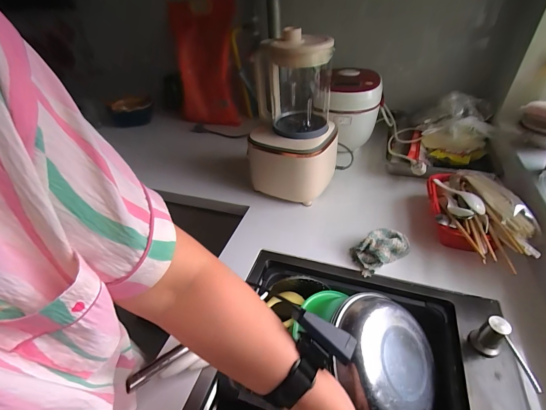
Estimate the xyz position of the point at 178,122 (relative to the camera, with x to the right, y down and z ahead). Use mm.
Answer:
(-411, -358, 1257)

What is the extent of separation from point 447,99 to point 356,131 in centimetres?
29.0

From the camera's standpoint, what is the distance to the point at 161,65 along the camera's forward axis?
1.362 m

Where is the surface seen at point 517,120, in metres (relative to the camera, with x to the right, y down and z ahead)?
(0.626, -0.215, 0.738)

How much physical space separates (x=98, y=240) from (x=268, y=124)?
0.603m

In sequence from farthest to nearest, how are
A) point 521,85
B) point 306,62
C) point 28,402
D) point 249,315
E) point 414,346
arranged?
point 521,85
point 306,62
point 414,346
point 249,315
point 28,402

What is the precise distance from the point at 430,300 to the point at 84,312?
54.8 cm

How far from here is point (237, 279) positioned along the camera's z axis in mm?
311

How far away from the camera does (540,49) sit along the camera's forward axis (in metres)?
0.714

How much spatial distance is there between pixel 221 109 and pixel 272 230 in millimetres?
693

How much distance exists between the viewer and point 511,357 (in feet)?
1.428

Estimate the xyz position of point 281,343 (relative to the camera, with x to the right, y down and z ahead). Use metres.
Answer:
(0.008, 0.142, 0.295)

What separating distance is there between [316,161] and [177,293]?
466 millimetres

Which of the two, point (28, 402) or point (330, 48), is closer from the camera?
point (28, 402)

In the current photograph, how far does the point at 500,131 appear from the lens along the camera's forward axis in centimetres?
77.2

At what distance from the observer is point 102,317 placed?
0.232m

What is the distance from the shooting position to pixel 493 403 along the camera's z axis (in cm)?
39.9

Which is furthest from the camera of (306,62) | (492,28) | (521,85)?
(492,28)

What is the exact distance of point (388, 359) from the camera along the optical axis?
42.4 centimetres

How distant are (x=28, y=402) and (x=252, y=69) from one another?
1095mm

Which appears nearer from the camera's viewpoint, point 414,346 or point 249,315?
point 249,315

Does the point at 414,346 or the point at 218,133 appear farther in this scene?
the point at 218,133

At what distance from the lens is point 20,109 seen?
0.163 meters
